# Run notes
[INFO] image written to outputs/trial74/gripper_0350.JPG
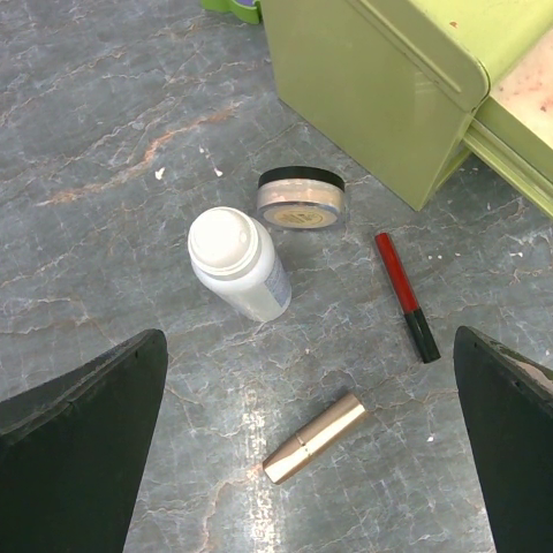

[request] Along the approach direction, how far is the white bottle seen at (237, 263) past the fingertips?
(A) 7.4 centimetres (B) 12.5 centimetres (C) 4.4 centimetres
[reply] (A)
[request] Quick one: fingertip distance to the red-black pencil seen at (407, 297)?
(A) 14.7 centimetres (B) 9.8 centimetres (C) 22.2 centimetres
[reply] (C)
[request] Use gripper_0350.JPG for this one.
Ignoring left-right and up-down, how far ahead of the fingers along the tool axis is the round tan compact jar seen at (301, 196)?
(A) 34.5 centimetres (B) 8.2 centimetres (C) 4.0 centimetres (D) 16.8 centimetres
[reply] (D)
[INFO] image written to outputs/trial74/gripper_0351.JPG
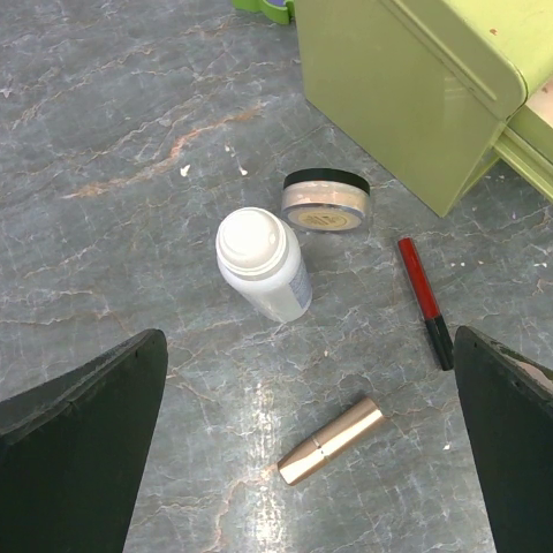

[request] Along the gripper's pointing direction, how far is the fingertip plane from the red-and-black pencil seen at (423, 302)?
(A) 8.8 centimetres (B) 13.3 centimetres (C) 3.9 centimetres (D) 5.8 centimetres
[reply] (B)
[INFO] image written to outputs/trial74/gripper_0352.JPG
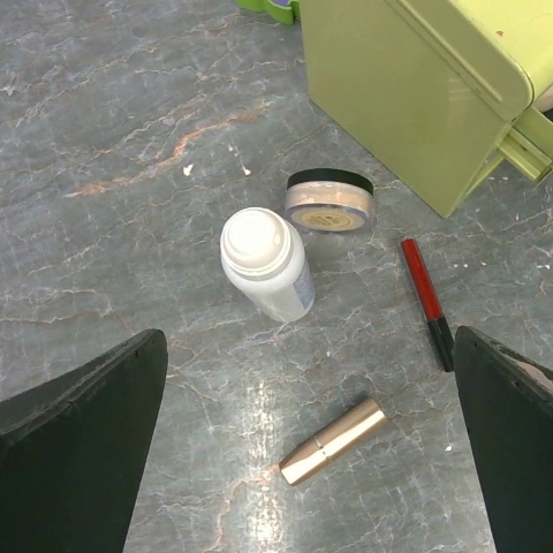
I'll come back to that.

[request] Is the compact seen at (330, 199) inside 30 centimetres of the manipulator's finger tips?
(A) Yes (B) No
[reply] (A)
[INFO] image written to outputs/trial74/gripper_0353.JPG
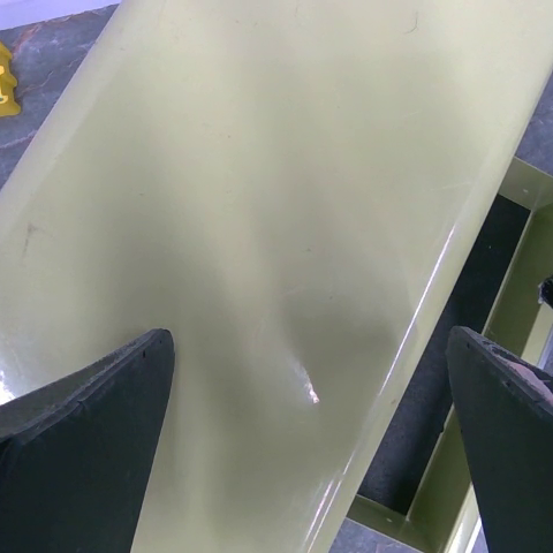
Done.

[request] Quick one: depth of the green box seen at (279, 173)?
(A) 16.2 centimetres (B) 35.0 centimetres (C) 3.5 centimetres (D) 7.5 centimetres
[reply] (A)
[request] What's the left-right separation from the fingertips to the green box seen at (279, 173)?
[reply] 0.9 centimetres to the left
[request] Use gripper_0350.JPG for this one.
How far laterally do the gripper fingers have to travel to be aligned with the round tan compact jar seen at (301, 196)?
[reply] 0.5 centimetres to the left
